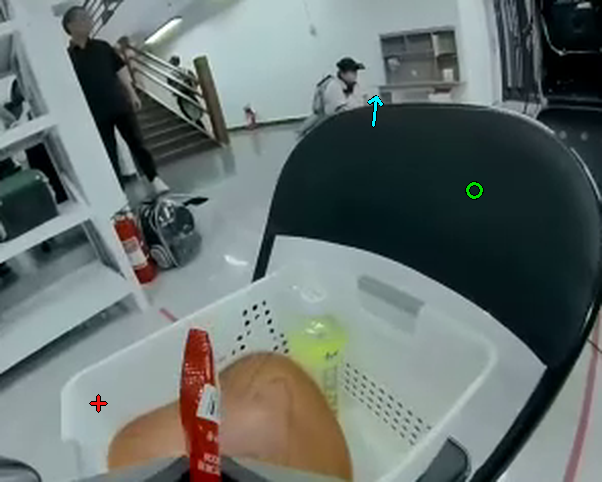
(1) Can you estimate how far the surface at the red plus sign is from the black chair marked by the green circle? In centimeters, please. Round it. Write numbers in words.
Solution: Forty-five centimetres.
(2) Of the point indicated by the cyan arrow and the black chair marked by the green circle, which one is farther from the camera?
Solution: The point indicated by the cyan arrow.
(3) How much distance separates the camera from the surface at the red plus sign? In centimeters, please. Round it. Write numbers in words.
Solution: Twenty-six centimetres.
